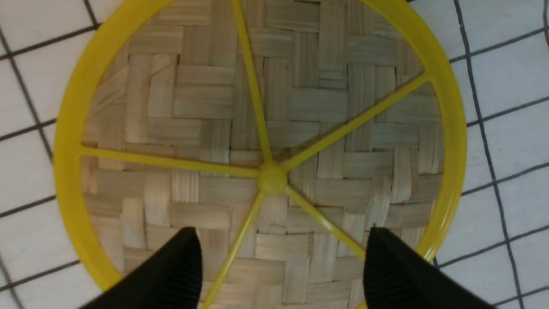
50 centimeters — is the spot at pixel (502, 78) closer than that to the camera? Write 1 for yes and 0 for no.
=> 1
From where this photo was taken, how far away is the lid at (275, 128)?
=> About 19.0 centimeters
What distance is the spot at pixel (425, 96) from the camera at?
=> About 19.8 centimeters
i need the depth for the spot at pixel (528, 52)
=> About 21.7 centimeters
Where along the depth axis is the spot at pixel (439, 149), counting from the camera?
=> About 20.3 centimeters
I'd like the distance from the camera to the spot at pixel (497, 80).
=> About 21.8 centimeters
From this vantage point, how far off is the spot at pixel (110, 37)?
=> About 18.8 centimeters
is the camera less than 34 centimeters away from the spot at pixel (75, 84)
Write 1 for yes and 0 for no.
=> 1
